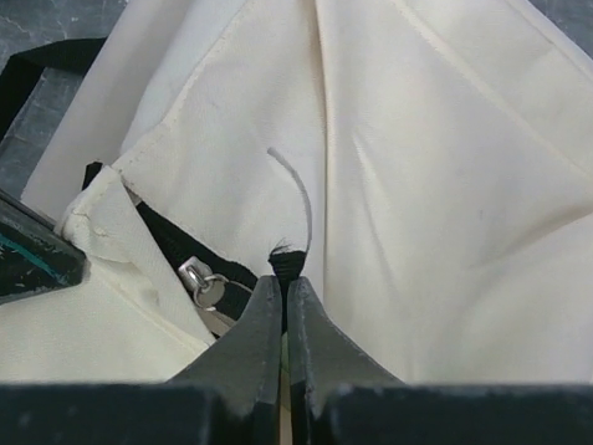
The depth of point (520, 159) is 231 millimeters.
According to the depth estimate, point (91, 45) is 326 millimeters from the camera.
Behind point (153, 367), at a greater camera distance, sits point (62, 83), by 125 millimeters.
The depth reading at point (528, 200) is 232 millimeters.
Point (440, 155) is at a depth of 222 millimeters.
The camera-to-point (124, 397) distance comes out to 34 millimeters.
